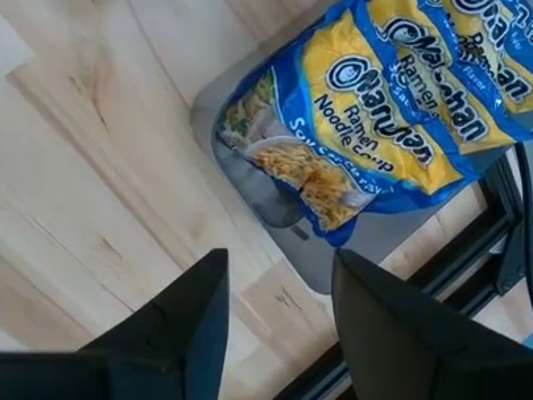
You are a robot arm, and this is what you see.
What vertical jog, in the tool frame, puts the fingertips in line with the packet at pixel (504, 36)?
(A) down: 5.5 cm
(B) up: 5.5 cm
B
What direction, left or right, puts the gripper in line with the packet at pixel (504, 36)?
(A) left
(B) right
B
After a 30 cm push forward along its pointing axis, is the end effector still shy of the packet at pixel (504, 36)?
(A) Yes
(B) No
B
